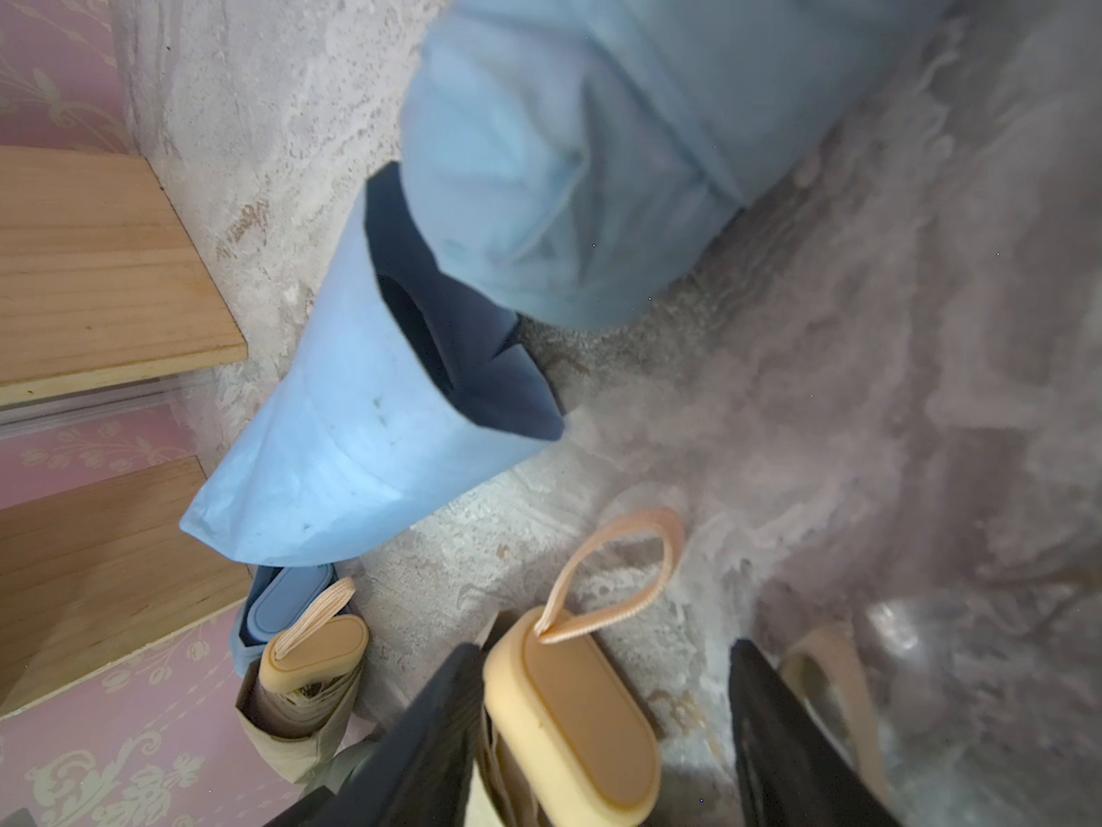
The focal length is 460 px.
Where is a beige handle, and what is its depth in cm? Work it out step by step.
Pixel: (659, 521)
Opposite edges: (542, 613), (684, 534)
Size in the image = √((684 − 542)² + (613 − 534)²) = 162 px
Real size ≈ 4.1 cm
Distance from the camera = focal length × real size ÷ size in the image = 460 × 4.1 ÷ 162 = 11.6 cm
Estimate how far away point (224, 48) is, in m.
0.208
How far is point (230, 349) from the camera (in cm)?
30.2
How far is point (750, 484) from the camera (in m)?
0.091
